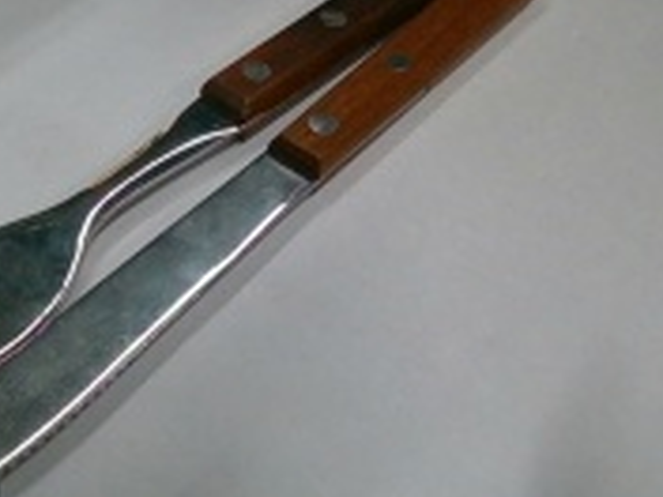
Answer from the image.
Is the point at (77, 201) at a shallower depth than the point at (303, 434)? Yes or no?
no
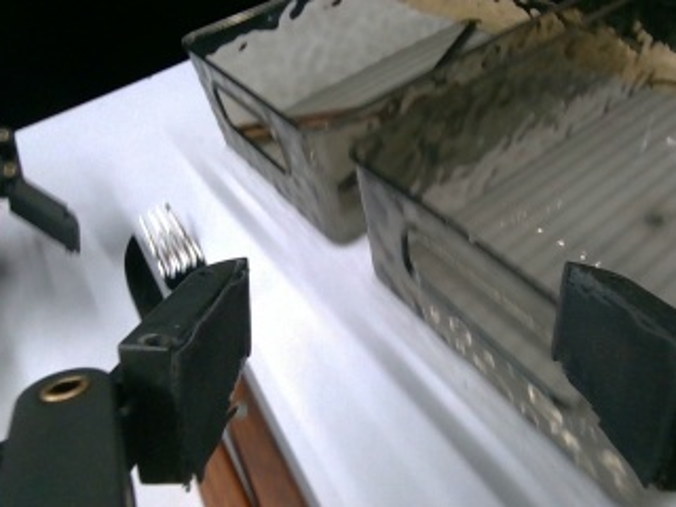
Is the bin wall located at (480, 307) at a shallower depth than the fork tines located at (172, 241)? Yes or no?
yes
